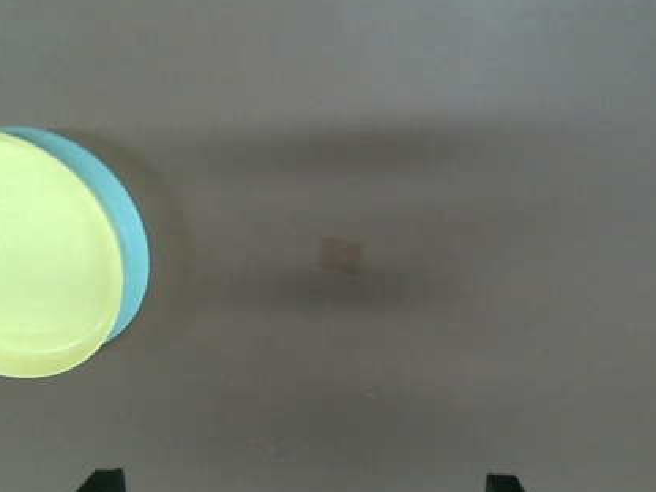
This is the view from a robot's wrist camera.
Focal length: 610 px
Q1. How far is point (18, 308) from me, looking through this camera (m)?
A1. Along the camera's viewing axis, point (18, 308) is 0.474 m out.

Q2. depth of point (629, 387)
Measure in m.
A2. Measured from the camera, point (629, 387) is 0.442 m away.

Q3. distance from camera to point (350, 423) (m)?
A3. In camera coordinates, point (350, 423) has a depth of 0.485 m.

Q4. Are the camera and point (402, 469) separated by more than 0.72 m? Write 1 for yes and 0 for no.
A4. 0

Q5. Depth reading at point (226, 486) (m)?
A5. Looking through the camera, point (226, 486) is about 0.519 m away.

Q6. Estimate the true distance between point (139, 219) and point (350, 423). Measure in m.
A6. Point (139, 219) and point (350, 423) are 0.228 m apart.

